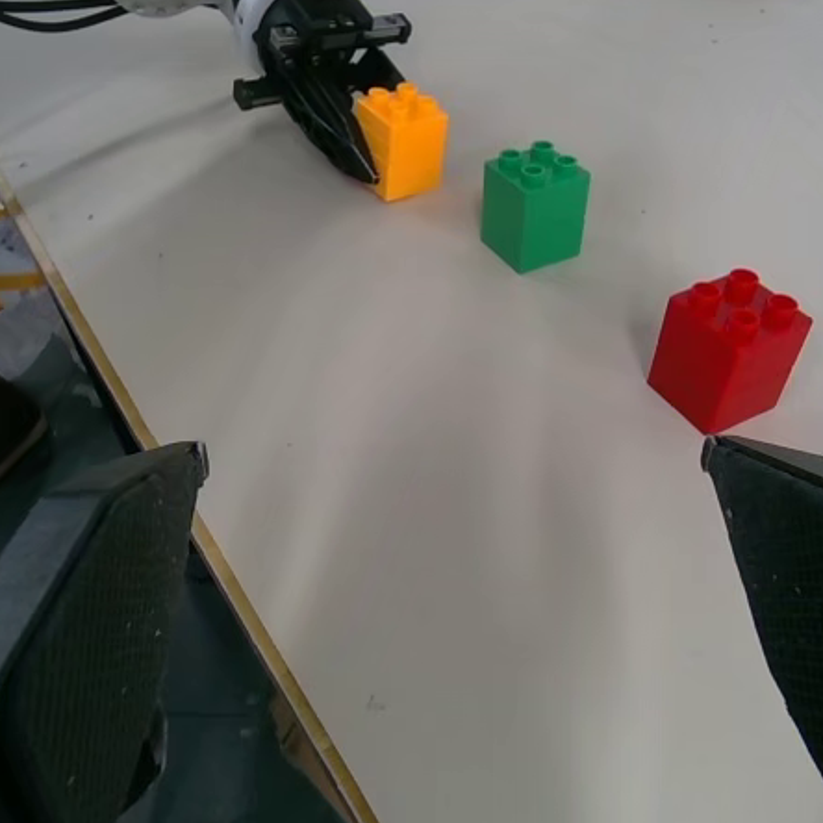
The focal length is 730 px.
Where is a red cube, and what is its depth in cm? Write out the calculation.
Location: (731, 349)
Edges: (690, 423), (757, 277)
Span in pixels = √((757 − 690)² + (423 − 277)²) = 161 px
Real span ≈ 5.1 cm
Distance from the camera = focal length × real span / span in pixels = 730 × 5.1 / 161 = 23.1 cm
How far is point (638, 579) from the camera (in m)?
0.202
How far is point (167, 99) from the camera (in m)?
0.447
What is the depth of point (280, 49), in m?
0.353
